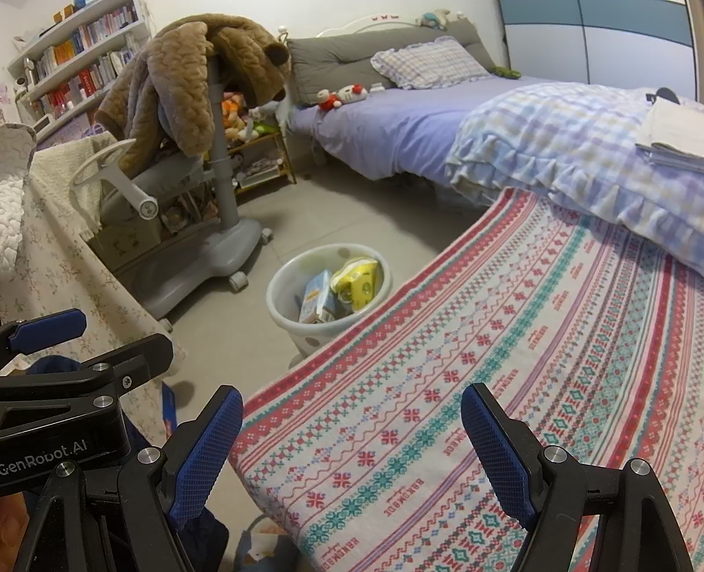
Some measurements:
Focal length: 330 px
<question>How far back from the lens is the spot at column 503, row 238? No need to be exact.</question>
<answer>45 centimetres</answer>
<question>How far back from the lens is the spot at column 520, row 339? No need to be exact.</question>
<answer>31 centimetres</answer>
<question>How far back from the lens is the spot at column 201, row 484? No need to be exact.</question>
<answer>6 centimetres</answer>
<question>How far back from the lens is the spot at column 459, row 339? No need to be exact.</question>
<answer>33 centimetres</answer>
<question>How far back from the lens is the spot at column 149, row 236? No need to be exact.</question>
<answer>148 centimetres</answer>
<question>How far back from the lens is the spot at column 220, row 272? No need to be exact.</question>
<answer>105 centimetres</answer>
